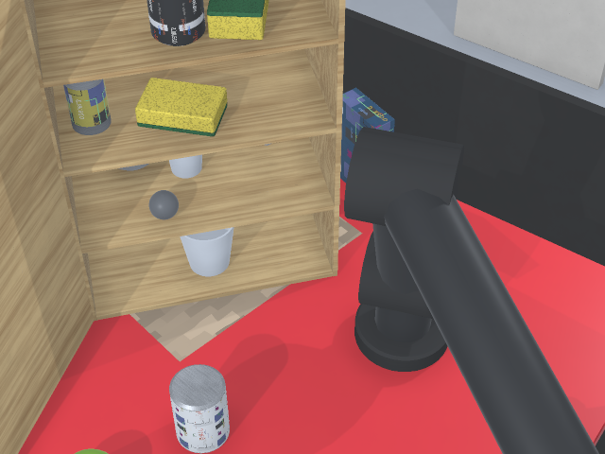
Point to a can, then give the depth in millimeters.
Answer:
[199, 408], 1364 millimeters

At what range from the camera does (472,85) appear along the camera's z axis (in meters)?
1.863

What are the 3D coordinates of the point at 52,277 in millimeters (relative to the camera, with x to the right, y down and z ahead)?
(-338, 68, 1426)

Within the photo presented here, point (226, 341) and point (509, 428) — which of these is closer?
point (509, 428)

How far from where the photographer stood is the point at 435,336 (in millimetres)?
1536

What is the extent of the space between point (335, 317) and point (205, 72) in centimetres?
41.5

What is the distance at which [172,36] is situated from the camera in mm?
1309

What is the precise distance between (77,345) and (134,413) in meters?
0.148

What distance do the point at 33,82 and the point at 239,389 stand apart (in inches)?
20.91

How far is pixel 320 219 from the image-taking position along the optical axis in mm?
1678

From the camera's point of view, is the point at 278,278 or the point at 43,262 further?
the point at 278,278

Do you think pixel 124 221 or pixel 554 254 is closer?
pixel 124 221

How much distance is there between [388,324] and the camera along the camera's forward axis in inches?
59.57

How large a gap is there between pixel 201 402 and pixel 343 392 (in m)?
0.237

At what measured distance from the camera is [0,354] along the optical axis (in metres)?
1.327

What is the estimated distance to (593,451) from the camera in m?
1.006

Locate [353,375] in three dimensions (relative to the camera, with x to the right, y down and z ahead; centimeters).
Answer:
(7.3, 21.6, 153.1)

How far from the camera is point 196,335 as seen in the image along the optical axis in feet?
5.195

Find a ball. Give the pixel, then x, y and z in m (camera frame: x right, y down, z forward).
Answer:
(164,204), at (-0.197, -0.032, 1.502)
